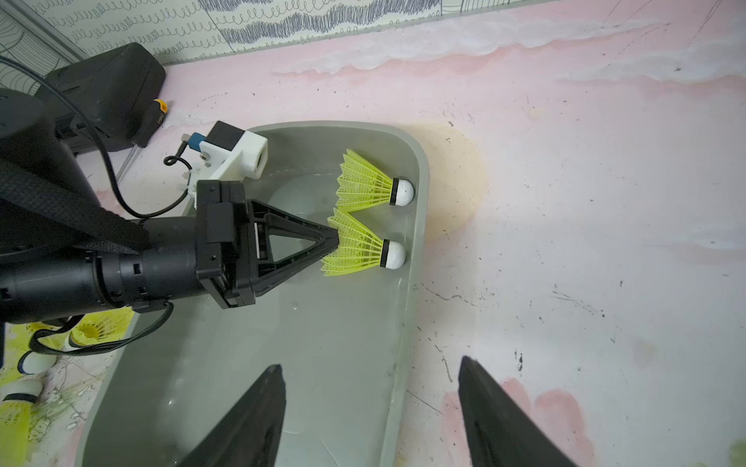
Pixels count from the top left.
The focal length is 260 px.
**Question:** which way to nudge the arm for the neon-yellow shuttlecock seen at (102, 326), left or right
1: left
2: right
**Answer:** 1

